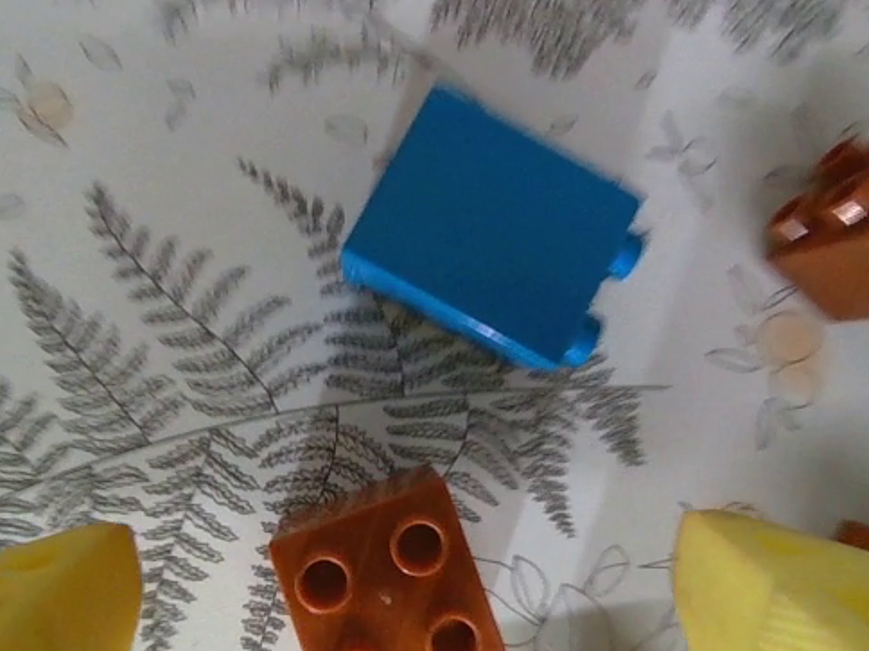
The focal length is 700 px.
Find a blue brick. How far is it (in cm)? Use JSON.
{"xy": [487, 232], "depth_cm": 10.9}
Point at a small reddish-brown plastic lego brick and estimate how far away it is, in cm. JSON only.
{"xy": [376, 569], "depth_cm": 11.3}
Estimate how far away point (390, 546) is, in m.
0.111
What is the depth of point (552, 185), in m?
0.111
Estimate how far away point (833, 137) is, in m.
0.148
